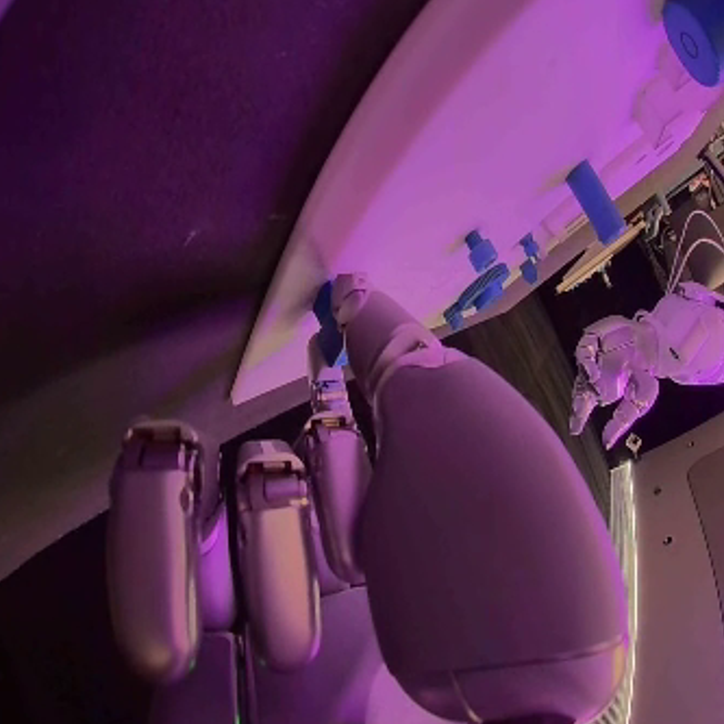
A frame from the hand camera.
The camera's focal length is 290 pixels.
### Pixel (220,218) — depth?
8 centimeters.

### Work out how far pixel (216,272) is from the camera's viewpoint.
9 centimeters.

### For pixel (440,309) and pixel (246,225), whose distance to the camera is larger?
Pixel (440,309).

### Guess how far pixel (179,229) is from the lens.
7 centimeters.

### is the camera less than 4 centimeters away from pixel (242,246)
No.

